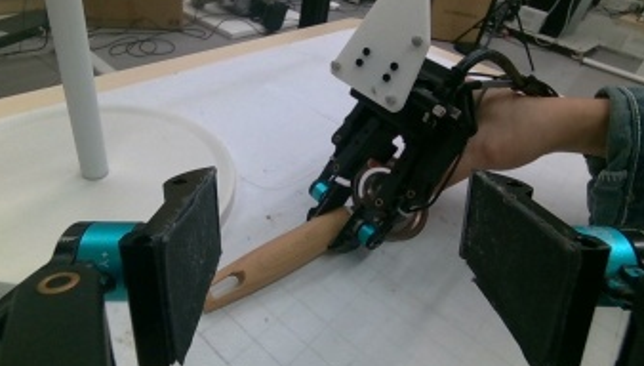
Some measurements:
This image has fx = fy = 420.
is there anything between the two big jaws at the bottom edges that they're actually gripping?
no, those jaws are open and not gripping anything.

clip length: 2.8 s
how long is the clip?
2.8 seconds

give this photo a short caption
hand-worn gripper at a wooden handle on a white table

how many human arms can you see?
just one

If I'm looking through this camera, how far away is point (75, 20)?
0.232 m.

